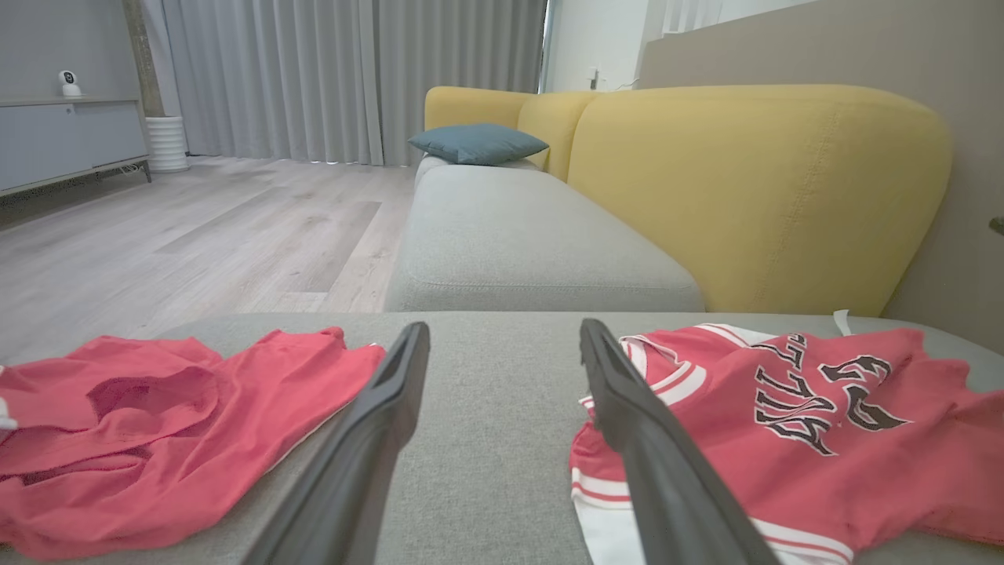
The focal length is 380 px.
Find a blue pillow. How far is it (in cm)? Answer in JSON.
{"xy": [479, 143], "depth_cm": 161.2}
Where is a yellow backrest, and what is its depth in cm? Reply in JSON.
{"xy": [779, 181], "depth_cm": 58.7}
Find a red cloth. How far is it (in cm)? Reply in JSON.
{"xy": [158, 422], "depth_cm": 24.0}
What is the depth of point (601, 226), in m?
0.878
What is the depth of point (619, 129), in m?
1.138
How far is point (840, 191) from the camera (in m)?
0.550
